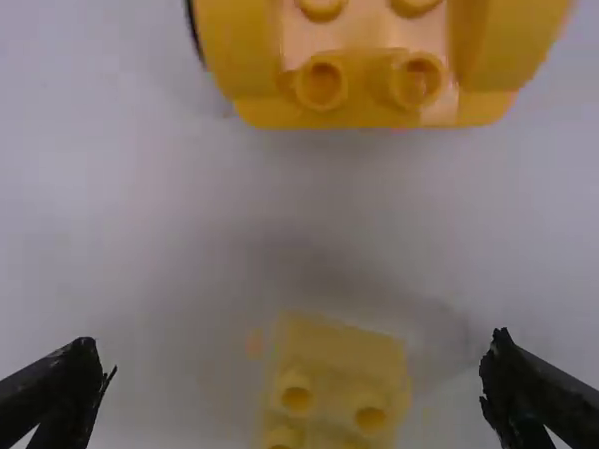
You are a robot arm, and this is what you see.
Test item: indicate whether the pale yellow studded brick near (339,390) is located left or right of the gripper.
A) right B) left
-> A
